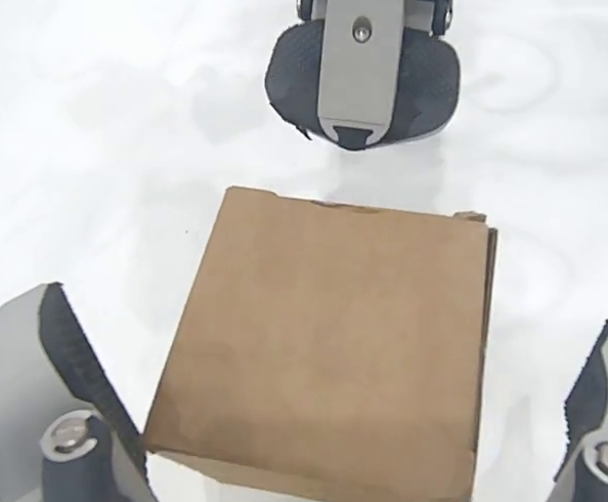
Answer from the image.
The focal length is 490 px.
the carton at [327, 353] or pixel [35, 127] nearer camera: the carton at [327, 353]
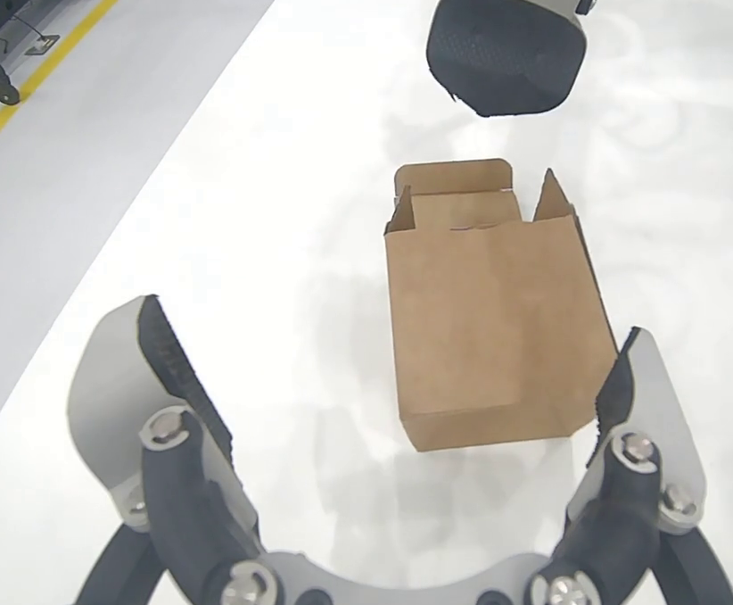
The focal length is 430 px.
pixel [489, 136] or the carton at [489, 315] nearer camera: the carton at [489, 315]
